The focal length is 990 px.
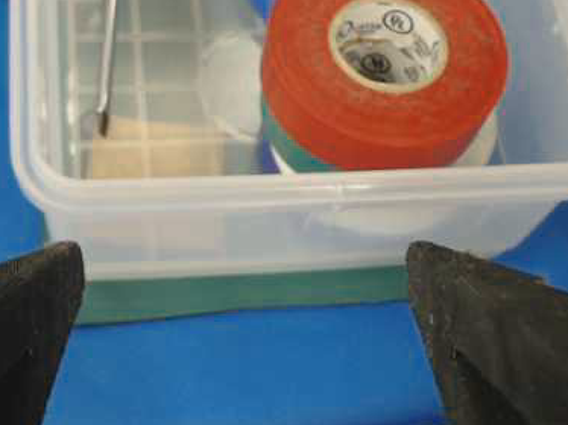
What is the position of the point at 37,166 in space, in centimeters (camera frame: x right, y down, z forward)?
(-6.5, -1.2, 25.8)

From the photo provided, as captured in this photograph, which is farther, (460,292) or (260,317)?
(260,317)

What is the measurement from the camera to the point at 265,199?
27.1 cm

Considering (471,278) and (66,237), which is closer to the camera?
(471,278)

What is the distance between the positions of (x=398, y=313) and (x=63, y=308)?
0.210 meters

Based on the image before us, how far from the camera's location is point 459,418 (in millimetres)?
132

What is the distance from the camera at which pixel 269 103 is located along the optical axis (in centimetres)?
30.2

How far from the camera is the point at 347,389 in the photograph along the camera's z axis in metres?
0.325

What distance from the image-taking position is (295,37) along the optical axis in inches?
11.57

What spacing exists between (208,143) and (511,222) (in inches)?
4.49

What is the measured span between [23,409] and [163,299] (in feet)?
0.660

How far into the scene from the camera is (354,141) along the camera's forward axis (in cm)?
28.1

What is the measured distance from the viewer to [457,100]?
0.290 meters

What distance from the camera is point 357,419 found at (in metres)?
0.320

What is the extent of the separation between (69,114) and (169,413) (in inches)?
4.64

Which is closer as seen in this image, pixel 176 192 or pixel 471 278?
pixel 471 278

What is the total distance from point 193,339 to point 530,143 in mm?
131

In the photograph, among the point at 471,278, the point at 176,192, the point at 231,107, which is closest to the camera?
the point at 471,278

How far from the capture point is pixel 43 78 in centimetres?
28.9

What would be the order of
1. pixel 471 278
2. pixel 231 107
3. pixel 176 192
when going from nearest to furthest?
1. pixel 471 278
2. pixel 176 192
3. pixel 231 107

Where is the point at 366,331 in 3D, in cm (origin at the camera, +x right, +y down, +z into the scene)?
(2.8, 4.1, 33.6)

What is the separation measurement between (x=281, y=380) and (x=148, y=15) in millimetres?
156

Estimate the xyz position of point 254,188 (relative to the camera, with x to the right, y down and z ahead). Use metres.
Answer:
(-0.008, -0.006, 0.269)
